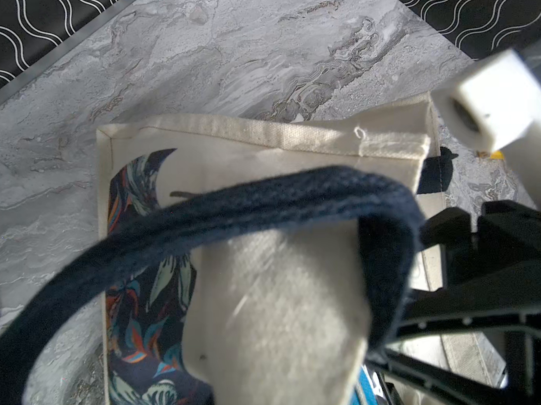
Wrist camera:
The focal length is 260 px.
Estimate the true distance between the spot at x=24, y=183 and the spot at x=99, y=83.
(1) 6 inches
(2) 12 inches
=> 1
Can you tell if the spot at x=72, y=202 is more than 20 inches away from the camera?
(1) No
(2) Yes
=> 1
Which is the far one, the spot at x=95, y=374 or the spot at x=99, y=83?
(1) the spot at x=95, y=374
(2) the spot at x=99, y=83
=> 2
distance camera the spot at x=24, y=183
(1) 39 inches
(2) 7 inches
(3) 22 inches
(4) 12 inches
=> 4
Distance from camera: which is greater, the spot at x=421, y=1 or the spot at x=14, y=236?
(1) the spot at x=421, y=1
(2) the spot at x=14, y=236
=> 1
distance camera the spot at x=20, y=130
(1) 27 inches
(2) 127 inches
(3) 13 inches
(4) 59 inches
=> 3
